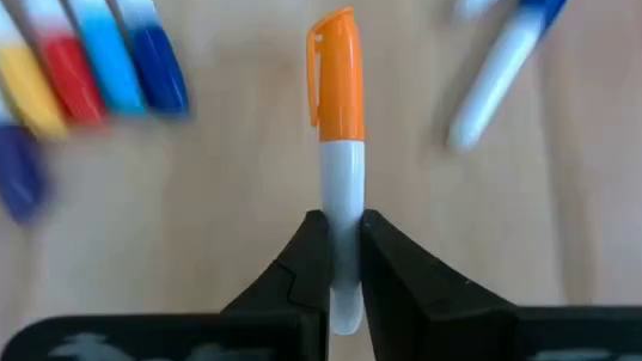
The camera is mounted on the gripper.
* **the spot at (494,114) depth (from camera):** 140 millimeters
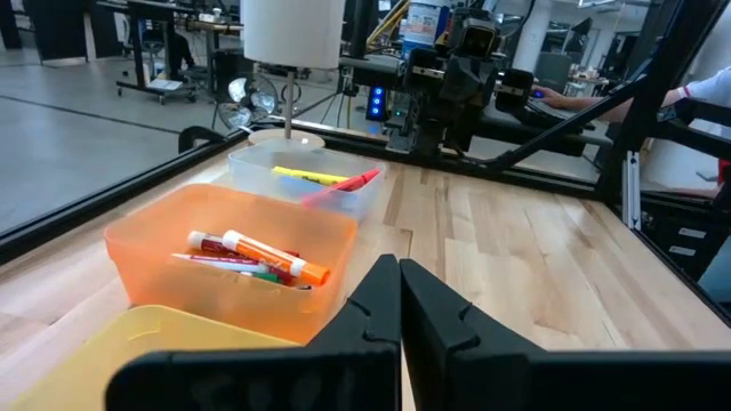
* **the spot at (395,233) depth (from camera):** 477 millimeters
